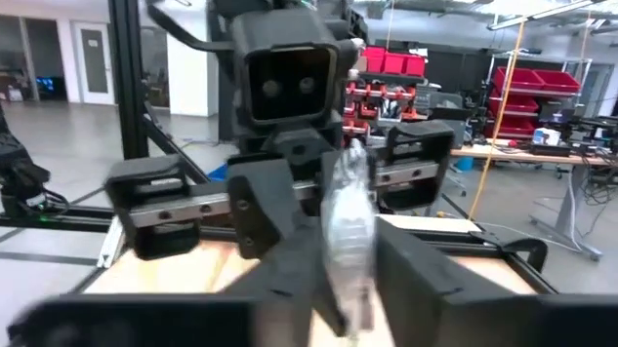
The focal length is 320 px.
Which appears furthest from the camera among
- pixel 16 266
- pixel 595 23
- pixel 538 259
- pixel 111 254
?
pixel 595 23

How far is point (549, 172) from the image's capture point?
4.72 m

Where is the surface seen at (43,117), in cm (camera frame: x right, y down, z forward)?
(-414.1, -87.5, 486.9)

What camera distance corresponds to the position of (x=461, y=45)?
4588mm

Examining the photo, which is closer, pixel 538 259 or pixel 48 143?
pixel 538 259

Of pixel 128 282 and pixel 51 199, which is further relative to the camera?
pixel 51 199

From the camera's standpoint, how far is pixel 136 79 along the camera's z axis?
1.734 feet

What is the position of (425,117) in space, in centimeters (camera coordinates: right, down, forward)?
(83.7, -40.4, 225.7)

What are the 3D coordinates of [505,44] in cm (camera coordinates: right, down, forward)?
(289.2, -190.8, 457.7)

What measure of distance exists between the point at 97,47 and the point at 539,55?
6590 mm

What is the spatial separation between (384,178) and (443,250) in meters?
0.52

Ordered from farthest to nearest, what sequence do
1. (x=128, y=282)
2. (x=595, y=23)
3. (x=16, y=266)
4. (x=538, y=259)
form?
(x=595, y=23), (x=16, y=266), (x=538, y=259), (x=128, y=282)

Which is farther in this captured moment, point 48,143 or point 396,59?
point 48,143

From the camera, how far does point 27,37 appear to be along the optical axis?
461.1 centimetres

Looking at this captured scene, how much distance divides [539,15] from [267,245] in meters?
5.63

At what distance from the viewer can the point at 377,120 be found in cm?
214.0

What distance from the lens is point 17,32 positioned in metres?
4.54

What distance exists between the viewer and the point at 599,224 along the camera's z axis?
116.21 inches

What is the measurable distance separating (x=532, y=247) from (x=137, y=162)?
28.29 inches

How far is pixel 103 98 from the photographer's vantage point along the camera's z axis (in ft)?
16.37

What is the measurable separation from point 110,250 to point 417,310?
0.59m

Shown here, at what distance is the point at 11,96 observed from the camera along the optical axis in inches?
182.36

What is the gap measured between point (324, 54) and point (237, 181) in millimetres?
74
